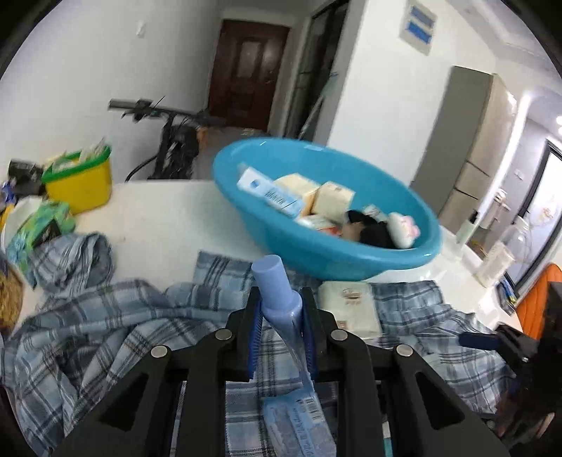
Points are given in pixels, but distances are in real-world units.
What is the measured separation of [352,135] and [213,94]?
3.010 m

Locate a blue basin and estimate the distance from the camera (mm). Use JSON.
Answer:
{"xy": [351, 259], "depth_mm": 166}

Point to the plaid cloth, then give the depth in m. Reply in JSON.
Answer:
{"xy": [105, 316], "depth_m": 0.135}

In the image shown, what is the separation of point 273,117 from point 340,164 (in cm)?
360.2

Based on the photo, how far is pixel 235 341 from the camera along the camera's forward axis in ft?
0.255

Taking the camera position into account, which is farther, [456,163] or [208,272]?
[456,163]

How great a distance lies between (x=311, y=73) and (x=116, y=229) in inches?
104.19

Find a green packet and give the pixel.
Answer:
[38,229]

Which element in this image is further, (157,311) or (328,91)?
(328,91)

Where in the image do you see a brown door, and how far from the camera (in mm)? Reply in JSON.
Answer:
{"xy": [246, 70], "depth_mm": 2902}

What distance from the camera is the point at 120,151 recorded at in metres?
0.832

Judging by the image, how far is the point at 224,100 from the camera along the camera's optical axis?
3208mm

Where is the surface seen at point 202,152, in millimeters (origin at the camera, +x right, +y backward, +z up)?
(-1022, -2546, 1112)

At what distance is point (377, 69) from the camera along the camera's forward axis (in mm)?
1050

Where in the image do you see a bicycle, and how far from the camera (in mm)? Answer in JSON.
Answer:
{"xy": [168, 141], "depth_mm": 653}

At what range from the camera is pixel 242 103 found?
10.882 feet

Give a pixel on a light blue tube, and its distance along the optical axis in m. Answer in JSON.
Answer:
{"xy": [275, 284], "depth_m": 0.094}

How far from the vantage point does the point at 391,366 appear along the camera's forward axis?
62mm

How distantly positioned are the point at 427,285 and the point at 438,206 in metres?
1.565

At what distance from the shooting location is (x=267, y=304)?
100mm

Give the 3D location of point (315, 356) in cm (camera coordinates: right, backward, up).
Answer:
(1.3, -7.0, -4.4)

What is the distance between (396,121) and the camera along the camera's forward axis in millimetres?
1319

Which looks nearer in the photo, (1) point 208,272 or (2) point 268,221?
(2) point 268,221
